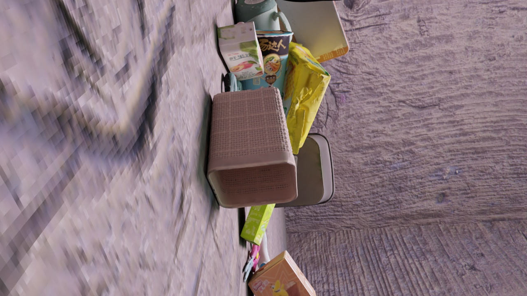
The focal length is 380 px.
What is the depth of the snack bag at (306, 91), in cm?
73.8
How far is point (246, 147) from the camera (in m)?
0.386
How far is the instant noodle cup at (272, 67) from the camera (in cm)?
67.9
